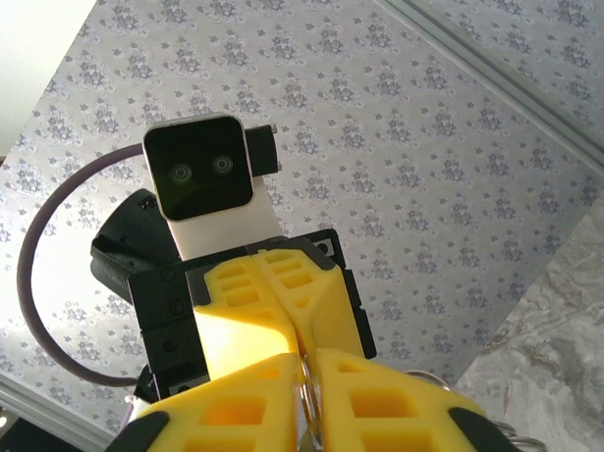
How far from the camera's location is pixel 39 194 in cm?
71.6

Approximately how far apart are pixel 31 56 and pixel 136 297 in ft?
8.46

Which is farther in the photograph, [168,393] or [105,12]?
[105,12]

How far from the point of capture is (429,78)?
701mm

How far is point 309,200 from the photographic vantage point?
729mm

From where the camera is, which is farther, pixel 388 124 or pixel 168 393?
pixel 388 124

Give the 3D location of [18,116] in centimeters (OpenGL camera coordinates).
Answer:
(-169.2, 65.6, -226.1)

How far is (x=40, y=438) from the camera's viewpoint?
0.83m

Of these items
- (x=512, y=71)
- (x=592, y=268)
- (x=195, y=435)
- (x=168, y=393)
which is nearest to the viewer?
(x=195, y=435)

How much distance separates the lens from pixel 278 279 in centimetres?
13.1

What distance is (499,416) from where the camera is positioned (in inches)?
23.37

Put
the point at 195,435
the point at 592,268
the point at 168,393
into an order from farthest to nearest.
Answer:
the point at 592,268
the point at 168,393
the point at 195,435

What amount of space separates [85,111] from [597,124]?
0.92m

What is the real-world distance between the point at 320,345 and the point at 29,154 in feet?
2.64

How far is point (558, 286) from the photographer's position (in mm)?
639

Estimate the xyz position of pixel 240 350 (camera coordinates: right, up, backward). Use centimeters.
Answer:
(-1.7, -3.5, -10.8)

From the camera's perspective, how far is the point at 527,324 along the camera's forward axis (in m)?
0.65

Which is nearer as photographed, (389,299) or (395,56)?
(395,56)

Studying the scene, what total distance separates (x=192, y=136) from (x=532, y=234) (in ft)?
2.54

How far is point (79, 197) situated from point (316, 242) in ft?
2.22

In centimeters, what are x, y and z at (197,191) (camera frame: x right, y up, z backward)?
(-4.7, 1.6, -17.4)

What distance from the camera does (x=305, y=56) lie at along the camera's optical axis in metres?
0.69

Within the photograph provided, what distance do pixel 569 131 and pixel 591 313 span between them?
0.34m
